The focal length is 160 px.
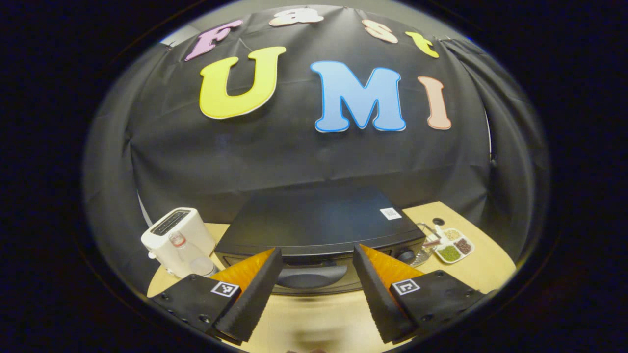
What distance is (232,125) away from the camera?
1.424 ft

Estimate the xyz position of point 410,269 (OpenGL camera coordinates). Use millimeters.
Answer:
(69, -73, -79)

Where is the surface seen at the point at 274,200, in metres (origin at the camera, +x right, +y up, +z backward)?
(-0.097, -0.055, -0.369)

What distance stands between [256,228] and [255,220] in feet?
0.089

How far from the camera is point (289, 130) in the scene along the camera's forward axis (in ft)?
1.544

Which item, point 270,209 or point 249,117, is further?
point 249,117

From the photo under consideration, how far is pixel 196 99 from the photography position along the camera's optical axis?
369 millimetres

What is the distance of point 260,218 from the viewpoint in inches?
11.33

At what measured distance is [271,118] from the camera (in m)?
0.448

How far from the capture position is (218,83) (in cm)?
36.1

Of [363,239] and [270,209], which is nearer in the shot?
[363,239]

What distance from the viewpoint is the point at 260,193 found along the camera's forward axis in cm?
53.5

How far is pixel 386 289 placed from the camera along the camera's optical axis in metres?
0.062

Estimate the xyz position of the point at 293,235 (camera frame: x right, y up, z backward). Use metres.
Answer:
(-0.033, -0.099, -0.234)

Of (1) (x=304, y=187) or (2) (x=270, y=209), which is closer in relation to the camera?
(2) (x=270, y=209)

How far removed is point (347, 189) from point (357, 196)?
0.052 metres

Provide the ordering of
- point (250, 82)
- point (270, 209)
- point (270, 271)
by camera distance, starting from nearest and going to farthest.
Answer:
point (270, 271) < point (270, 209) < point (250, 82)

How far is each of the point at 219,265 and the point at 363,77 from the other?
2.772 feet

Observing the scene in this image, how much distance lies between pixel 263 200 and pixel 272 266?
0.282 m

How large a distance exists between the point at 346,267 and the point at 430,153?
0.646 meters

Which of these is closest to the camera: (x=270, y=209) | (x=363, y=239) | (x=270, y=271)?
(x=270, y=271)

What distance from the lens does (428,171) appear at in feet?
1.858

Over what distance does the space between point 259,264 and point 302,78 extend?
54.7 centimetres
